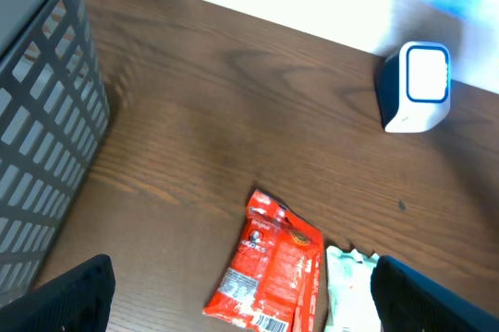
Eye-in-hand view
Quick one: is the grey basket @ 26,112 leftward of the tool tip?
Yep.
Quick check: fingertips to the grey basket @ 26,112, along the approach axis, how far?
0.125 meters.
